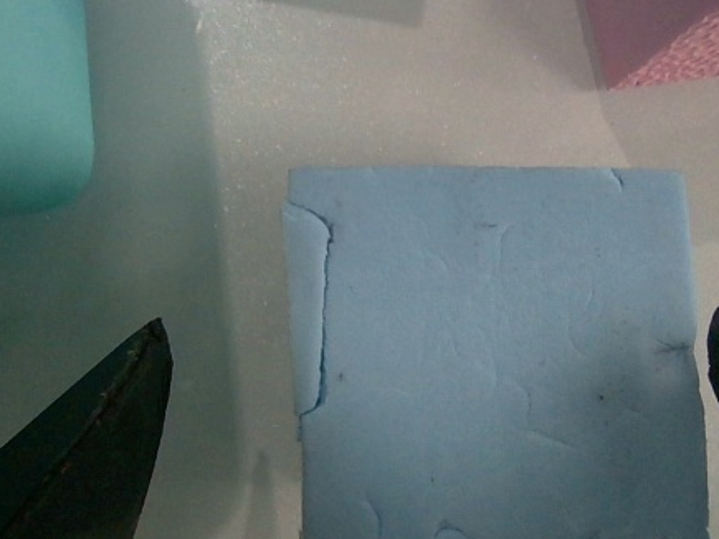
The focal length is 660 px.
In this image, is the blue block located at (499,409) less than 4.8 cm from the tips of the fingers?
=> Yes
